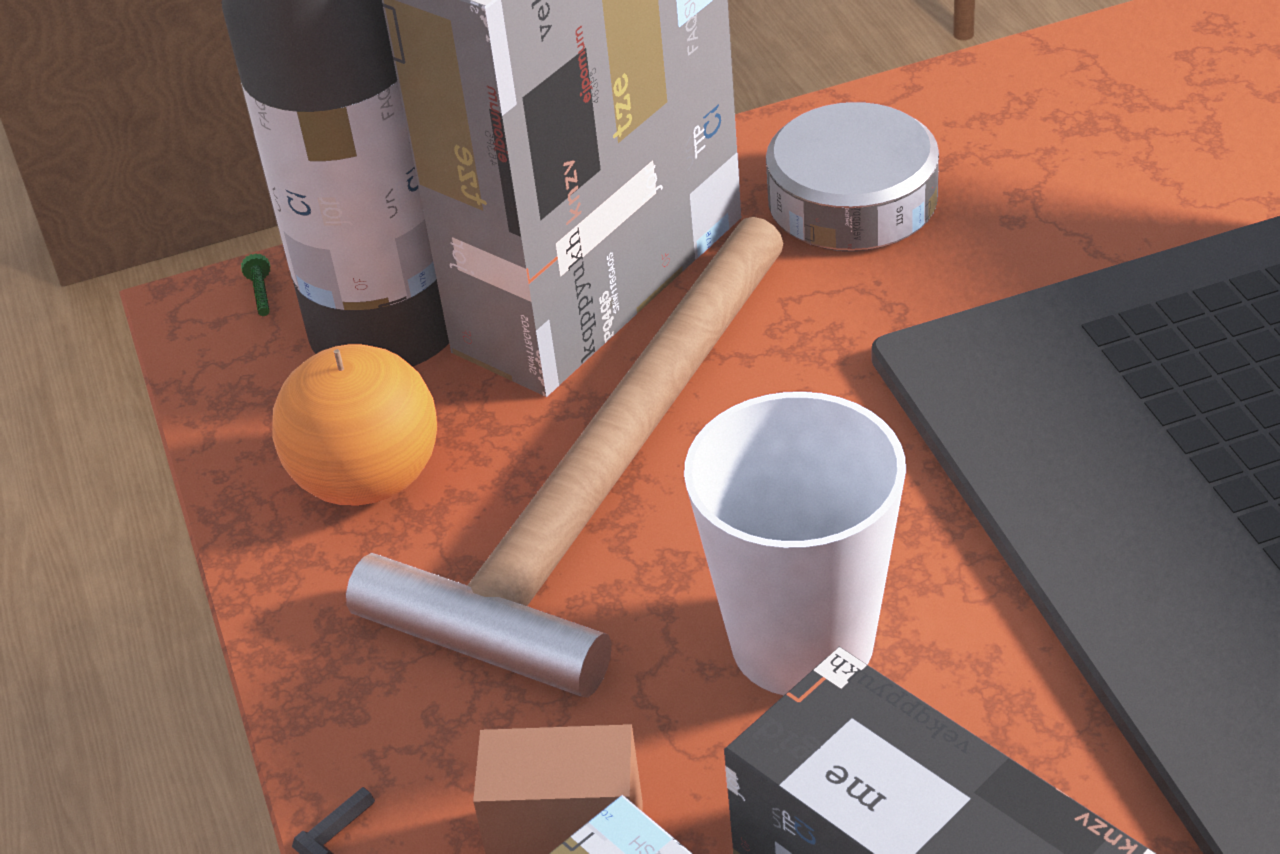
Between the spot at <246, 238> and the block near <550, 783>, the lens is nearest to the block near <550, 783>.
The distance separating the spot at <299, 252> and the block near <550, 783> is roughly 31.4 cm.
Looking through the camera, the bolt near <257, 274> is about 101.4 cm away.
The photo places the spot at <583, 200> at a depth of 90.8 cm.
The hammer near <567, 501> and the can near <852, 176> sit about 24.0 cm from each other.
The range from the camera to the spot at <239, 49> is 86.0 cm.
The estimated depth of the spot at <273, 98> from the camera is 86.5 cm.
